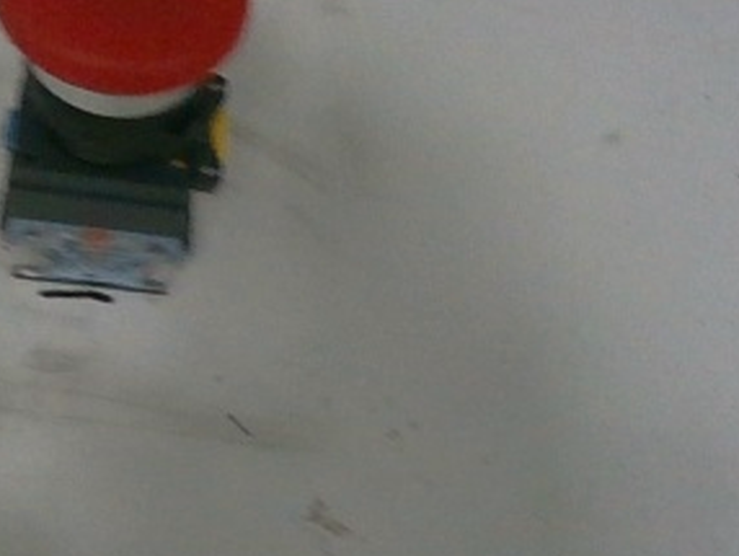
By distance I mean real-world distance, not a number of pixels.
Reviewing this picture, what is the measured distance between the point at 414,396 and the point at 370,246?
0.118ft

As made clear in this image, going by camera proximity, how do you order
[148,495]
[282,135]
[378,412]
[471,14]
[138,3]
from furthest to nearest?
[471,14] > [282,135] > [378,412] > [148,495] > [138,3]

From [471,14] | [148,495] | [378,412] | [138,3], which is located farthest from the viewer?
[471,14]

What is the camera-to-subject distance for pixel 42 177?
175mm

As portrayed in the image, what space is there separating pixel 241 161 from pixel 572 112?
0.086 meters

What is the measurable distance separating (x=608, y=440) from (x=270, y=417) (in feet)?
0.243

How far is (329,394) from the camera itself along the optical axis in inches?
8.39

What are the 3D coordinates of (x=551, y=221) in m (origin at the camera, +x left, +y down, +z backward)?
(-0.041, -0.013, -0.250)

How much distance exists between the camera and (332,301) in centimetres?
22.3

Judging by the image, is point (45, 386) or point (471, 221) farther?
point (471, 221)

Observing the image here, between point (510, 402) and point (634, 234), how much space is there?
57 mm

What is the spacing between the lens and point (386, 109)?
0.824 ft

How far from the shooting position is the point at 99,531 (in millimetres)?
186

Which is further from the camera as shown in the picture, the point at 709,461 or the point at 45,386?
the point at 709,461

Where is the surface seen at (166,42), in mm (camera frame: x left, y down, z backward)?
(29, -34, -150)

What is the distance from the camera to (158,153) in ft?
0.571

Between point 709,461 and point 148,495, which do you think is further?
point 709,461

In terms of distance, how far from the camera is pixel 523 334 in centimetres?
23.3

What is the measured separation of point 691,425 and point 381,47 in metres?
0.114

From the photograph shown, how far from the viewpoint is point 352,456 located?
0.683 feet

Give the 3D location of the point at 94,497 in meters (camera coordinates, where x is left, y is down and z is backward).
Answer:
(0.052, 0.042, -0.189)

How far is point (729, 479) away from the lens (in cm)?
23.2
